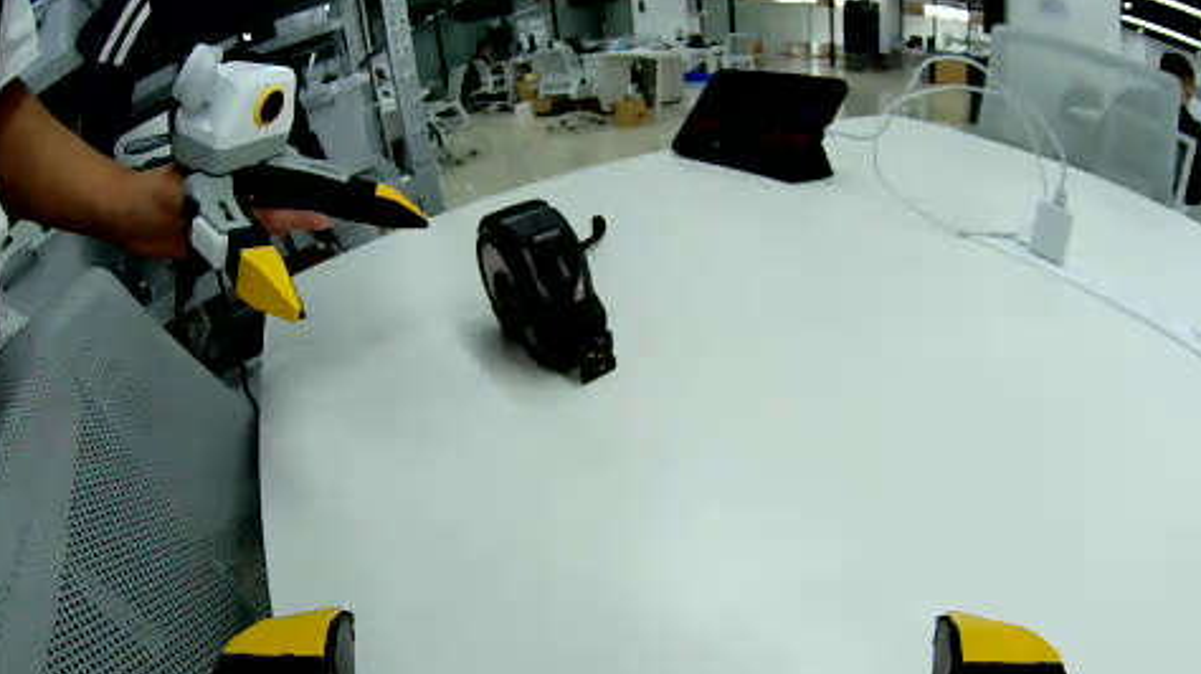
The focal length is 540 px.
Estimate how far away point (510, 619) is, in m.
0.176
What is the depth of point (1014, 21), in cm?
305.7
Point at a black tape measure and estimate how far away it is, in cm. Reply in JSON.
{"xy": [528, 252], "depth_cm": 27.6}
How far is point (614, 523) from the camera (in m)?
0.210
